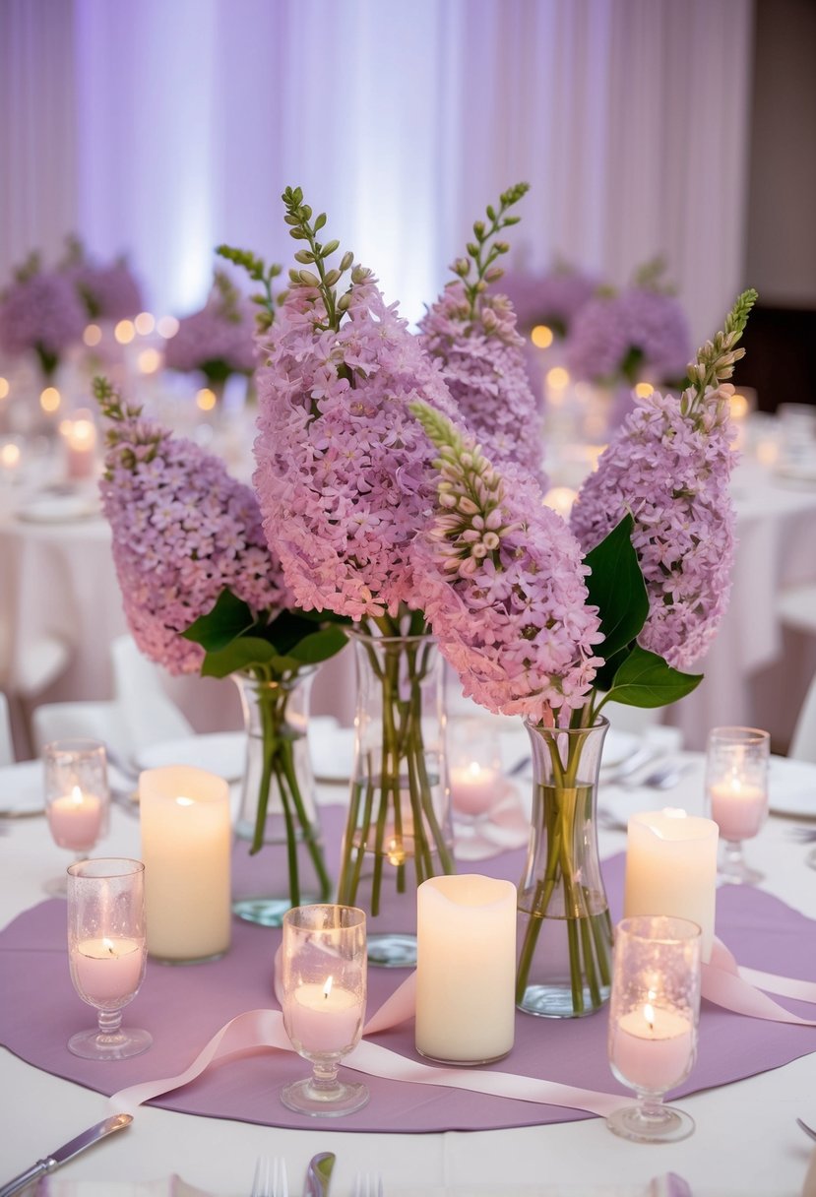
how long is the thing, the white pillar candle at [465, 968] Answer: 14 cm
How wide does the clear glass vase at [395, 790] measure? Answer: 8 cm
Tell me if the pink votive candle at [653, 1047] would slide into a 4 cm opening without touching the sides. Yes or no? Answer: No
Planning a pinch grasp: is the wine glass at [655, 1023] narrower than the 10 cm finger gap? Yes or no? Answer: Yes
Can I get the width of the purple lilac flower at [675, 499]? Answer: 11 cm
